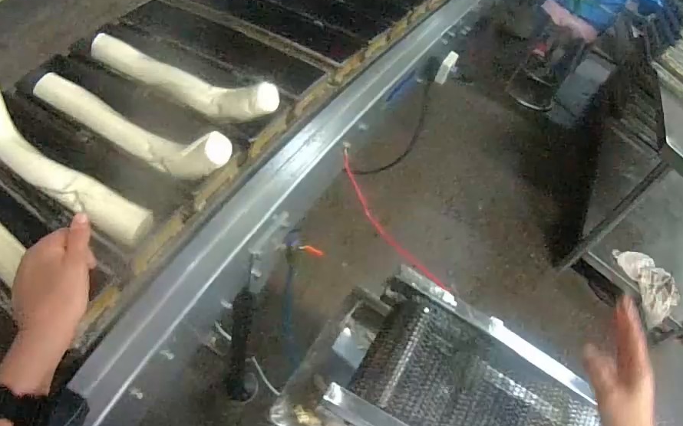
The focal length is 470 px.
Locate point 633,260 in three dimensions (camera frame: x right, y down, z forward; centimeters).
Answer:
(120.4, 15.7, 167.7)

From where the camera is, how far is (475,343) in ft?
1.98

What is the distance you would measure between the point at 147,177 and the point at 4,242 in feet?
0.66

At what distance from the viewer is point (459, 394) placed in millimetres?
558

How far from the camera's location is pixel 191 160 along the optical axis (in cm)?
54.2

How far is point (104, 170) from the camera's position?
56.1 cm

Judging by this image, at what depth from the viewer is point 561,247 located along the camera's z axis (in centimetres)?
167.6

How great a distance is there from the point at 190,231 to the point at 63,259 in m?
0.17

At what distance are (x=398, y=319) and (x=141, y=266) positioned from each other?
329 millimetres

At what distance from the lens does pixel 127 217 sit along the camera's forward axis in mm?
502

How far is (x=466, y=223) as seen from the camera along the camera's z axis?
69.96 inches

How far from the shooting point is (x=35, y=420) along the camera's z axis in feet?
0.93

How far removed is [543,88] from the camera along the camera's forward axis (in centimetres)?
240.7

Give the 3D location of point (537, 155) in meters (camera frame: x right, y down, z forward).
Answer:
(0.889, -0.286, 2.030)

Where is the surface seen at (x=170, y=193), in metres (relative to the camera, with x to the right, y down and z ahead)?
(-0.213, -0.029, 0.566)
